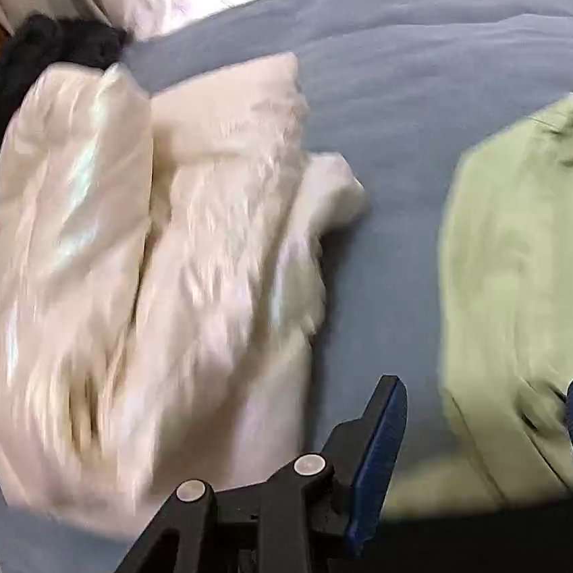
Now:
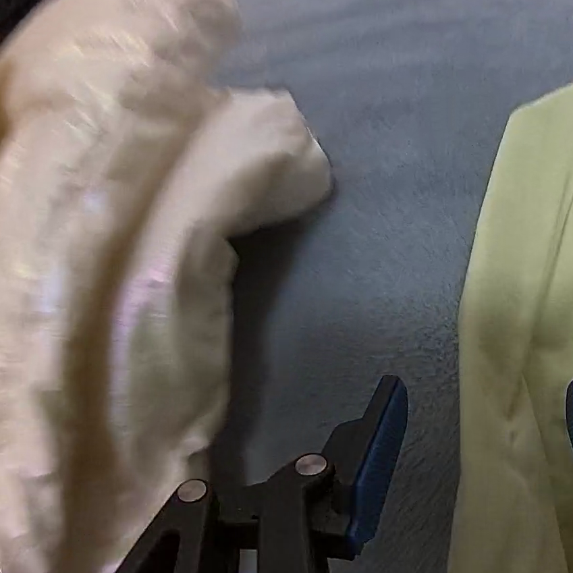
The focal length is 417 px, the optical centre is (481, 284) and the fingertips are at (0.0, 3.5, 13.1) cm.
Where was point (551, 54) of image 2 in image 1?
[495, 112]
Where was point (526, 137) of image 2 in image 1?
[474, 167]
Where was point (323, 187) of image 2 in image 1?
[364, 207]
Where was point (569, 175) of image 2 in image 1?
[498, 195]
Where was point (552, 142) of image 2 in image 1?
[487, 174]
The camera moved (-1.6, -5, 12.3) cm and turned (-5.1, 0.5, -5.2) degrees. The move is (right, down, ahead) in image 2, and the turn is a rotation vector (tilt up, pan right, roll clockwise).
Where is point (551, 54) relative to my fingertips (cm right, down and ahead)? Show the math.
Same point in image 1: (495, 112)
Lens distortion: too large to triangulate
Depth by eye: about 20.0 cm
Right of the camera: about 3.8 cm
Down from the camera: about -12.5 cm
From the fingertips = (right, down, depth) - fingertips = (3.8, -12.5, 20.0) - (0.0, 3.5, 13.1) = (3.8, -16.0, 6.9) cm
Between the fingers? no
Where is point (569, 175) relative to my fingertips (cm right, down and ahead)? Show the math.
Same point in image 1: (498, 195)
Lens distortion: small
With the camera's turn undone = (498, 195) rotated by (5.1, -0.5, 5.2) degrees = (505, 157)
Shift in x = 505 - 569 = -64 px
Pixels from centre = 505 - 481 = 24 px
Depth = (focal length * move right - pixels from centre * move ahead) / shift = (417 * (-1.6) - 24 * 12.3) / (-64) = (-667.2 - 295.2) / (-64) = -962.4 / (-64) = 15.0 cm
Right of the camera: about 3.3 cm
Down from the camera: about -4.1 cm
From the fingertips = (right, down, depth) - fingertips = (3.3, -4.1, 15.0) - (0.0, 3.5, 13.1) = (3.3, -7.6, 1.9) cm
Between the fingers? no
